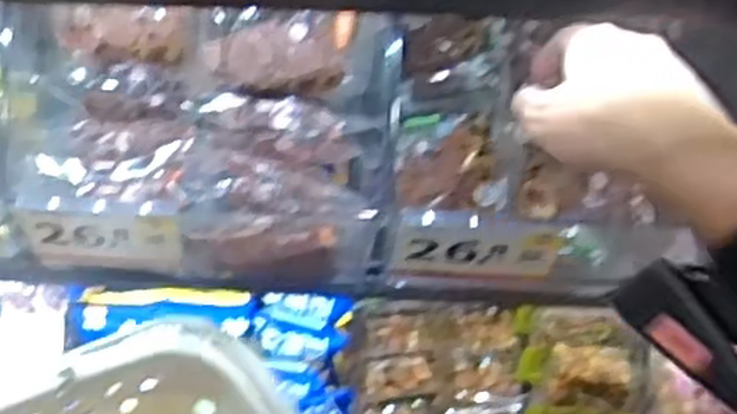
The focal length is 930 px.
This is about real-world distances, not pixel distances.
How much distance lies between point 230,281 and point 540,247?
10.91 inches

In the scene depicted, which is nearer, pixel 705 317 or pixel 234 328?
pixel 705 317

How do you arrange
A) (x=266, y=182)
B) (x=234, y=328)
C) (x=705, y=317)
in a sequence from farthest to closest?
(x=234, y=328)
(x=266, y=182)
(x=705, y=317)

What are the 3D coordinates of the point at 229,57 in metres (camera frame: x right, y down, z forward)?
(-0.083, -0.088, 0.543)

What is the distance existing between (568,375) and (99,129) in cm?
39.1

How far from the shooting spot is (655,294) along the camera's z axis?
0.438 metres

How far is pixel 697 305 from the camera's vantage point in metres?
0.428

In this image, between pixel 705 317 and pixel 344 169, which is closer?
pixel 705 317

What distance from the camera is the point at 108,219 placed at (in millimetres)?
529

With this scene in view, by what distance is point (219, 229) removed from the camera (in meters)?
0.544

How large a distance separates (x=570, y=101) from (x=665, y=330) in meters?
0.117

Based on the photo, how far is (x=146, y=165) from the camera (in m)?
0.551

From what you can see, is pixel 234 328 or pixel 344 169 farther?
pixel 234 328

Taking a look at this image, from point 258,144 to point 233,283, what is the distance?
7.47 inches

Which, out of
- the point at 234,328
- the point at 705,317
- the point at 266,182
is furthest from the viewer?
the point at 234,328

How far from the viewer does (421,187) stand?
0.604 metres

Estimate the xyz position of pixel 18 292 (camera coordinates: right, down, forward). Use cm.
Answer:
(-28.3, 6.9, 71.4)

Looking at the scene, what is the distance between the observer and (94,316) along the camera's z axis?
0.687 m

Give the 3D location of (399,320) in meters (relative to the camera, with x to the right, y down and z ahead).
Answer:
(0.025, 0.102, 0.834)

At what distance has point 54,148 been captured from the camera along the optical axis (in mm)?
584

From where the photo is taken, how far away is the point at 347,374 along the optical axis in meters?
0.783

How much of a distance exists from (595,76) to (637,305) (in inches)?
4.57

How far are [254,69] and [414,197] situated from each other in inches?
5.29
